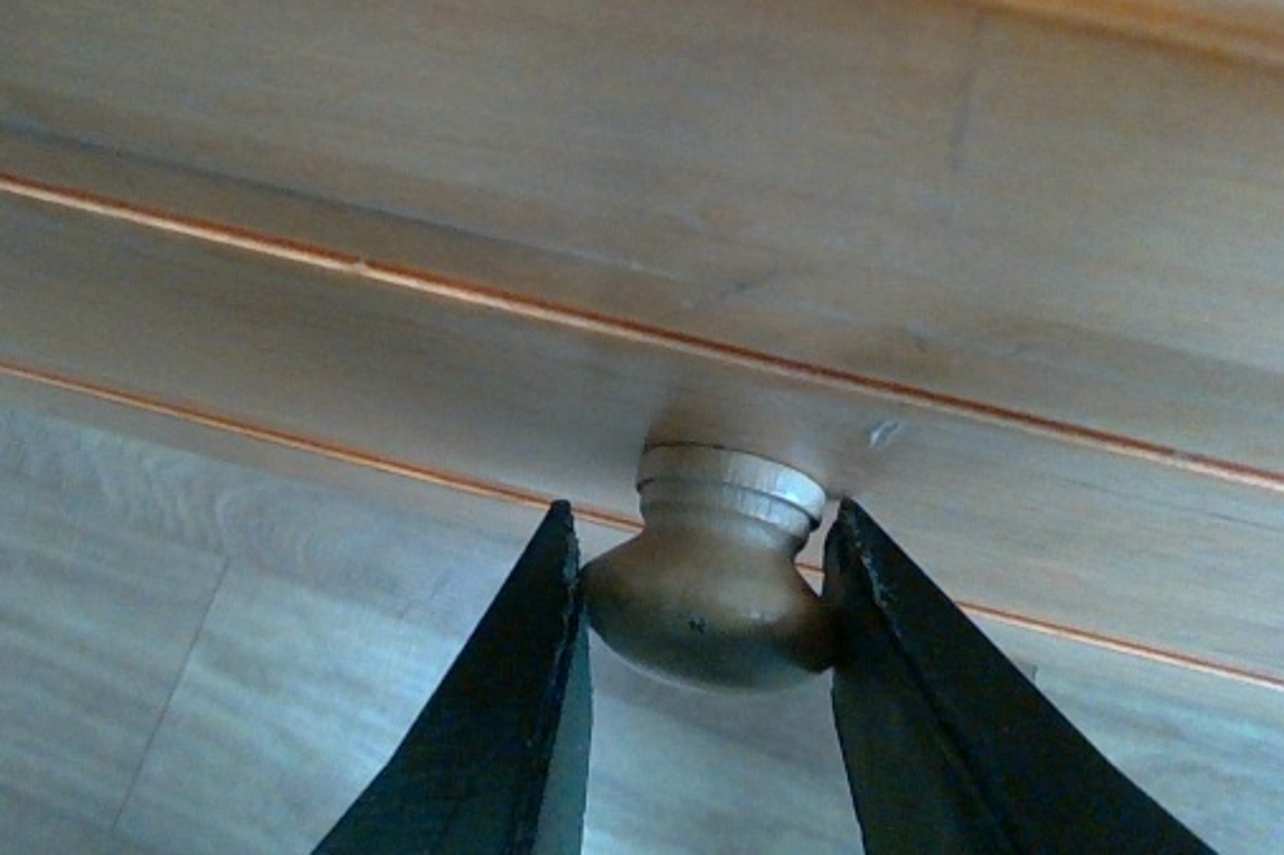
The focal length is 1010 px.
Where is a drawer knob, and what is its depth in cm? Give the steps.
Location: (706, 589)
Endpoints: (709, 689), (730, 451)
Apparent span = √((730 − 709)² + (689 − 451)²) = 239 px
True span ≈ 2.0 cm
Depth = focal length × true span ÷ apparent span = 1010 × 2.0 ÷ 239 = 8.5 cm
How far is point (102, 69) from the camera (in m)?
0.06
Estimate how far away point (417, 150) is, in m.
0.06
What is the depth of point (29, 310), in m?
0.09
